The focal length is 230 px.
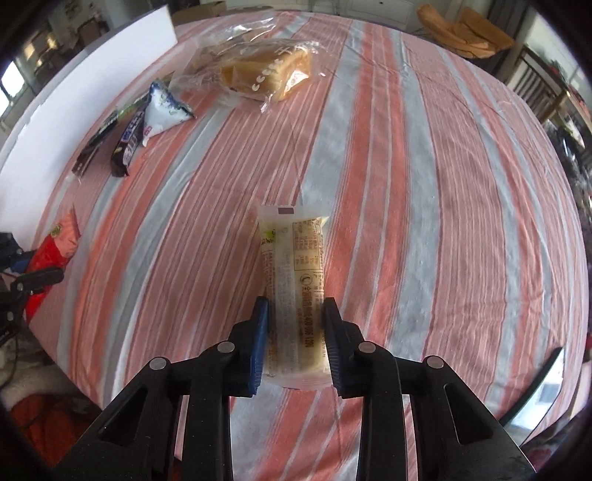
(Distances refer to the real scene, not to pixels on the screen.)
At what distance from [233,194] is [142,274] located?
0.087m

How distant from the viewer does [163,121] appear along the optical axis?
161 mm

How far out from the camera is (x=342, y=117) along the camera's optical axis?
17.6 centimetres

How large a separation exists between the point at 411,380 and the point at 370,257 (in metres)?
0.084

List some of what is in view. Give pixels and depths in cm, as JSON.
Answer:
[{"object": "table", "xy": [407, 185], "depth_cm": 15.3}, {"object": "pale wrapped cake", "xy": [296, 289], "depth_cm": 11.8}]

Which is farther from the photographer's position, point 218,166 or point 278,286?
point 218,166

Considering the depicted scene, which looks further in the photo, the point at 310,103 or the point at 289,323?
the point at 310,103

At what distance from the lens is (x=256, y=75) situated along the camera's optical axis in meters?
0.142

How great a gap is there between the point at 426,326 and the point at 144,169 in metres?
0.250

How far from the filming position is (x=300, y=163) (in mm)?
159

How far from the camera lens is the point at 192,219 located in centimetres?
14.7

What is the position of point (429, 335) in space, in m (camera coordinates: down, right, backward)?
(0.058, 0.088, -0.119)

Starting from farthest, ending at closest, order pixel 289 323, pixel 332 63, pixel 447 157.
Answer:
1. pixel 332 63
2. pixel 447 157
3. pixel 289 323

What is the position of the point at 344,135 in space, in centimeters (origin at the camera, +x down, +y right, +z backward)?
(-8.9, 4.2, -16.8)

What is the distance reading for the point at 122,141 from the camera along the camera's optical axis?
0.153 m

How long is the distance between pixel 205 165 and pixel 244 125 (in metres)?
0.051

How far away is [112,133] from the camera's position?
0.608 ft

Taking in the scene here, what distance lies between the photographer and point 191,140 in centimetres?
17.0
